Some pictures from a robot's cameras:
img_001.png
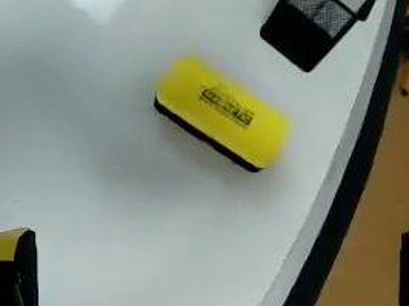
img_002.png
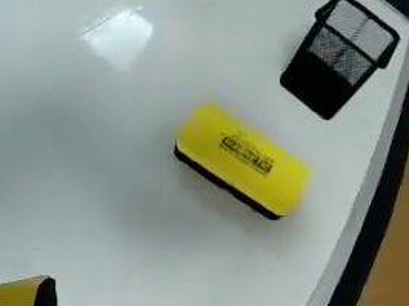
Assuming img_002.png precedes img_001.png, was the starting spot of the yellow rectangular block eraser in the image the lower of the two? yes
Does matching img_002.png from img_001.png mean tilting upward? yes
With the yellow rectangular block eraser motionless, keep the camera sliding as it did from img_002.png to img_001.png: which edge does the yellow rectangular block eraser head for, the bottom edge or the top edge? the top edge
